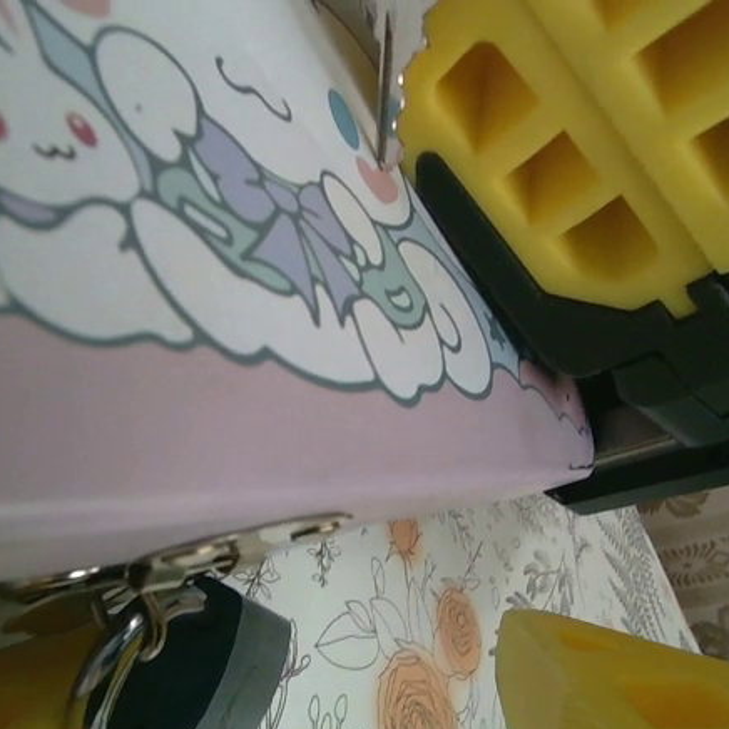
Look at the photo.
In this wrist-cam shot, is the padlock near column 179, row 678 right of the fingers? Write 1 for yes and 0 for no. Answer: 0
